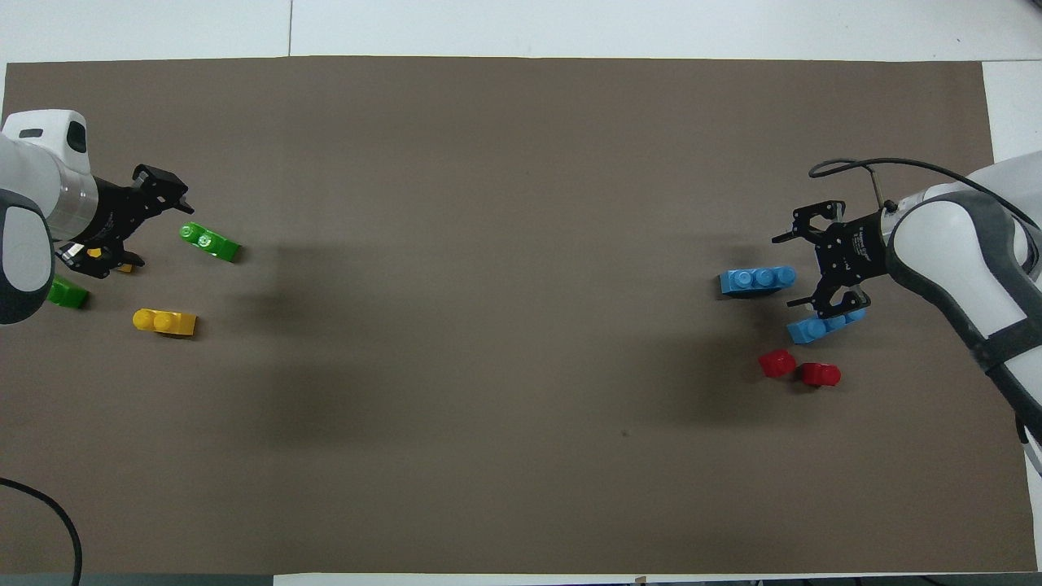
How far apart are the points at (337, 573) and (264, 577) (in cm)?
10.1
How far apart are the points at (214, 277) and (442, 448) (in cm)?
43.6
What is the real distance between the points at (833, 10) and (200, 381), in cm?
116.3
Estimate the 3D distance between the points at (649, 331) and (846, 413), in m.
0.32
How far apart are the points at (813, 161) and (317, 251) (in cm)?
79.3
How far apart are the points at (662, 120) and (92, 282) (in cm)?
92.2
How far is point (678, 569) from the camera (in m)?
0.81
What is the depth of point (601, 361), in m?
0.85
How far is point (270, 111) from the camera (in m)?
0.89
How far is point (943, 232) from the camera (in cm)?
47.6
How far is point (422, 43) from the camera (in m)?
0.91
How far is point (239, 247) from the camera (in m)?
0.86
